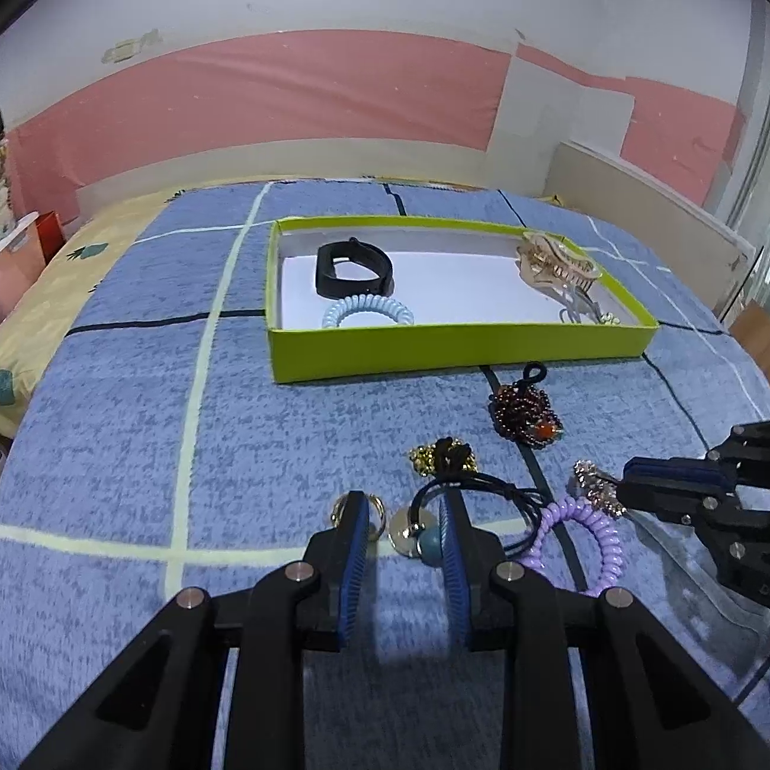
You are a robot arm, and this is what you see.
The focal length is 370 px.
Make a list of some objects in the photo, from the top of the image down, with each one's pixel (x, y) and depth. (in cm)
- black smart band: [327, 285]; 22.5 cm
- green and white box: [462, 286]; 26.8 cm
- light blue spiral hair tie: [390, 307]; 22.2 cm
- brown beaded hair tie: [520, 411]; 17.0 cm
- gold beaded hair tie: [426, 460]; 15.8 cm
- purple spiral hair tie: [599, 523]; 14.5 cm

